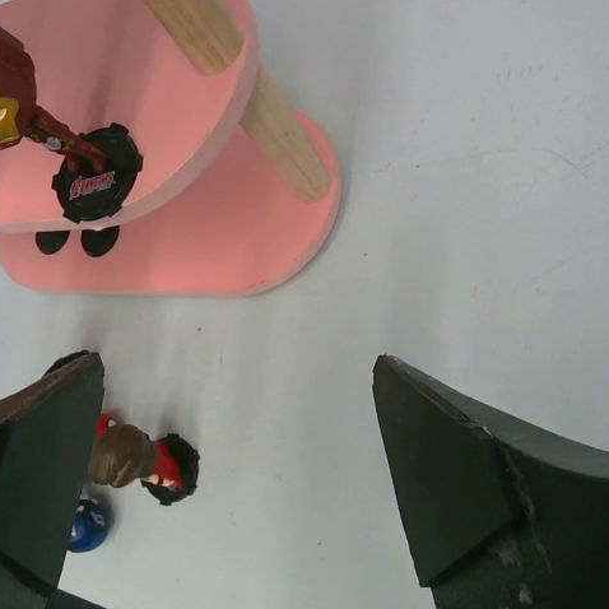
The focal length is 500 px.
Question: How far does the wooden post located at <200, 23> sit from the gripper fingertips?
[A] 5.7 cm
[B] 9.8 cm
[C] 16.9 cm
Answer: [C] 16.9 cm

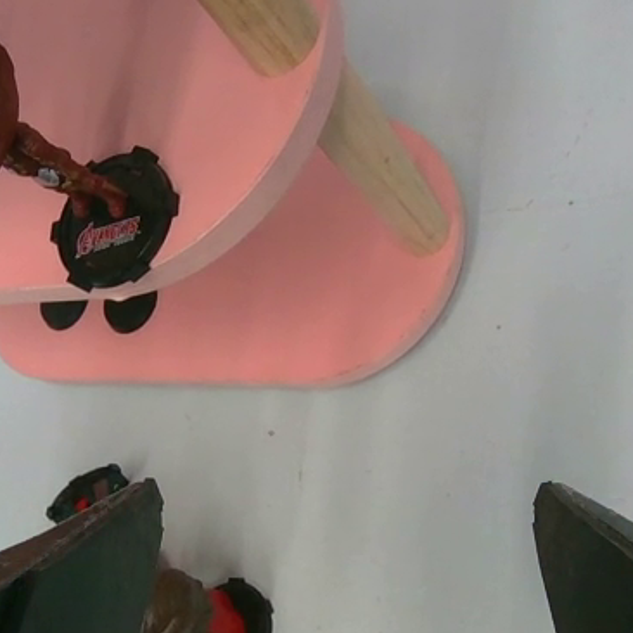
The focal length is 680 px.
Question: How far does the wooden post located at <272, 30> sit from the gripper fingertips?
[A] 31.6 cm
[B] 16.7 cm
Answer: [B] 16.7 cm

